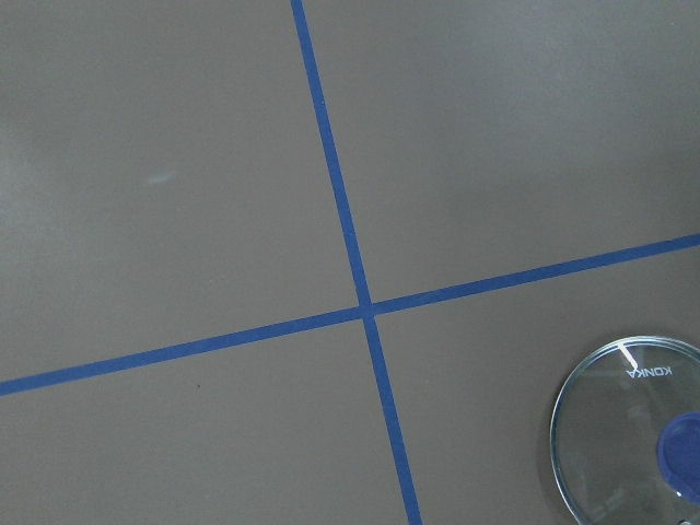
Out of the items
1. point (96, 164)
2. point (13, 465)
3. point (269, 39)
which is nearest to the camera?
point (13, 465)

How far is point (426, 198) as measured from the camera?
429mm

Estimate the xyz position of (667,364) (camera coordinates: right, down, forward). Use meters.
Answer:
(0.259, 0.082, 0.413)

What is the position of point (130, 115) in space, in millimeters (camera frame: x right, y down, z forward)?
(-185, -126, 428)

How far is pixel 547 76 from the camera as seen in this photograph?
1.498 ft

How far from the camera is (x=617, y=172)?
443 mm

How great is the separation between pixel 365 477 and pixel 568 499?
6.06 inches

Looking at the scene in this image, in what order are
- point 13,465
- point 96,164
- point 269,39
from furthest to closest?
point 269,39 > point 96,164 > point 13,465

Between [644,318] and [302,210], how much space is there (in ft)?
0.98

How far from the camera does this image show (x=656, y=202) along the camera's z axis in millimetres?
440

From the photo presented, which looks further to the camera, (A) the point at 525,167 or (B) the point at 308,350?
(A) the point at 525,167

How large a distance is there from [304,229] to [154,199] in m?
0.12

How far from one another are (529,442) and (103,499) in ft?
1.07

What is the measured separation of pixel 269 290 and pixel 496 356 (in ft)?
0.62

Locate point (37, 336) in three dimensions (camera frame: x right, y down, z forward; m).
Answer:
(-0.241, 0.055, 0.391)

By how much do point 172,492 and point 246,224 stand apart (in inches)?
8.32

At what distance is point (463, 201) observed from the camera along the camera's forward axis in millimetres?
431

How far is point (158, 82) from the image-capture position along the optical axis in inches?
17.11

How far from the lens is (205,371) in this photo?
1.291 ft

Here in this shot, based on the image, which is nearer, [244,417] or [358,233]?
[244,417]

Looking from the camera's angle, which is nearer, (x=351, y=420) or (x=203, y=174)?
(x=351, y=420)

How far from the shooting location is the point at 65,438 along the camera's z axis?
14.92 inches

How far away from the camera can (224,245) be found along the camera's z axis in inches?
16.23
